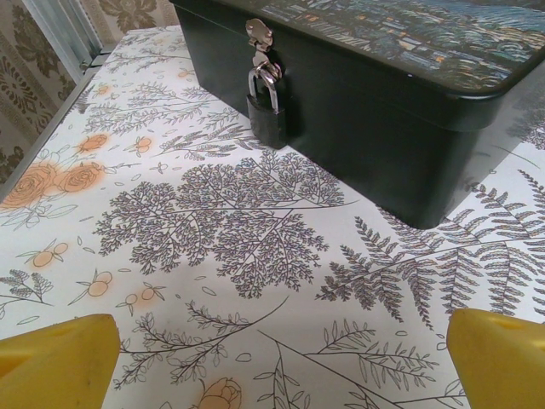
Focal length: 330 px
Input: How far from the camera would you say the padlock at pixel (266, 115) is? Roughly is fine. Reply in plain English.
Output: About 21 centimeters.
Input: Is the hasp at pixel (258, 36) nearer to the point the photo was taken from than point (14, 210)?
Output: Yes
Input: distance camera the box at pixel (383, 128)
Roughly is fine. Reply in plain English.
Output: Roughly 15 centimeters.
Input: Which one is less deep in the scene, point (157, 214) or point (359, 256)? Reply in plain English.
Output: Going with point (359, 256).
Input: So how far away from us is point (93, 87) in this picture? Roughly is fine. Reply in plain English.
Output: I'd estimate 32 centimeters.
Input: Give me the depth of point (308, 382). Roughly is fine. Reply in plain English.
Output: It's 14 centimeters away.
Input: How far back from the lens is point (298, 341)? Roughly is fine. Reply in plain English.
Output: Around 15 centimeters.
